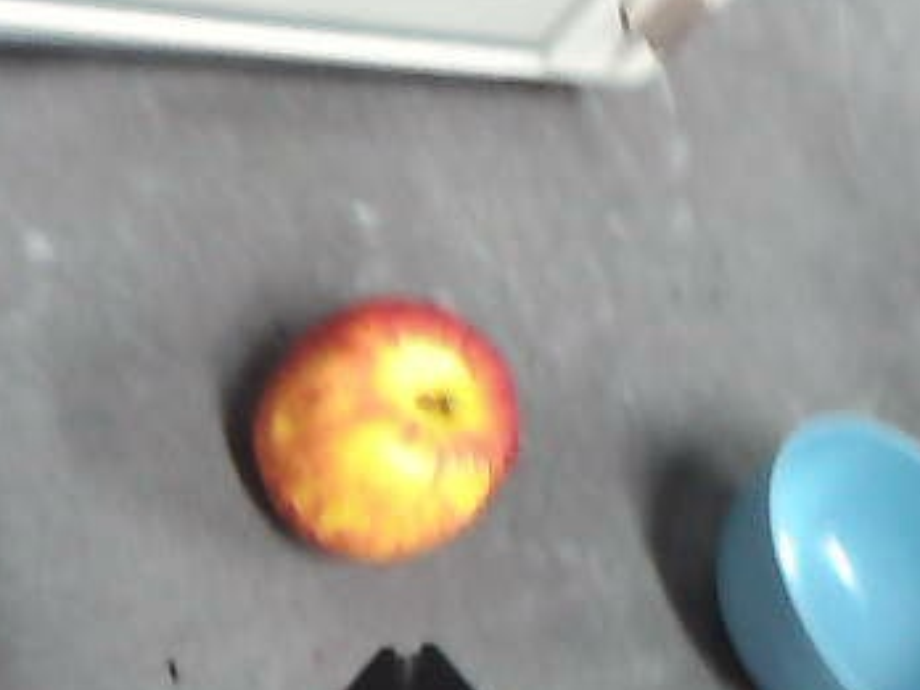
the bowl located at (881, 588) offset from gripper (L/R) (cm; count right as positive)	17.8
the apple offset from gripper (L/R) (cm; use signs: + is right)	-0.8
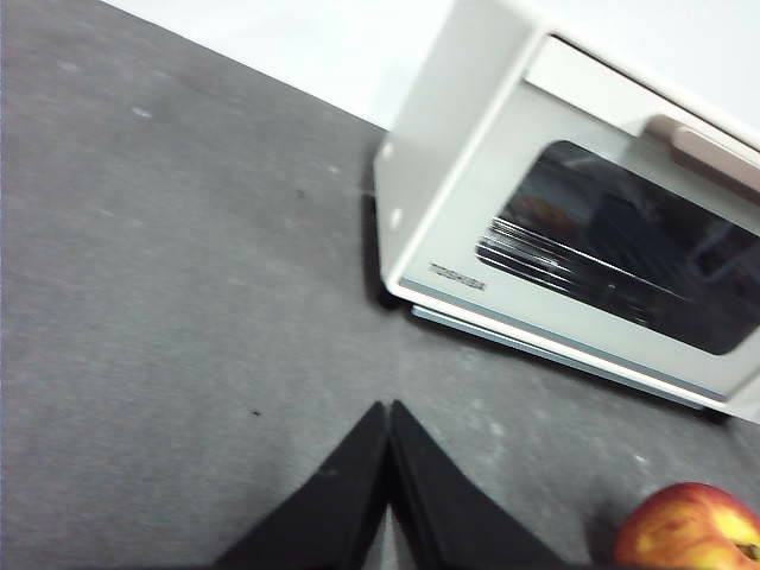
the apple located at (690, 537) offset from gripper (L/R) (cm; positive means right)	13.6
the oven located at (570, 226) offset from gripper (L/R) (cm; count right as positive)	11.0
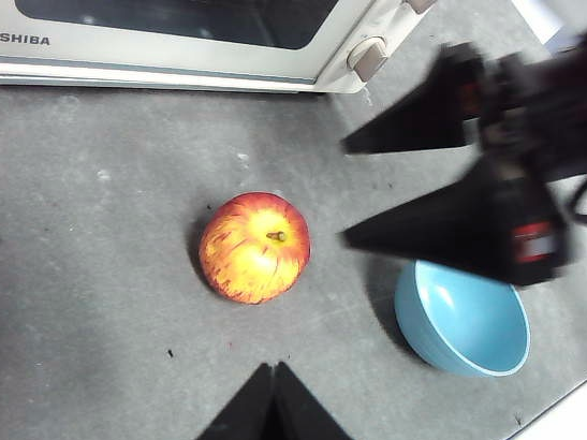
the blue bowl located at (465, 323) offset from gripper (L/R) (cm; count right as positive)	17.3
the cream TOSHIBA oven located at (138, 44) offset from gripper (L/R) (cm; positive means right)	-9.5
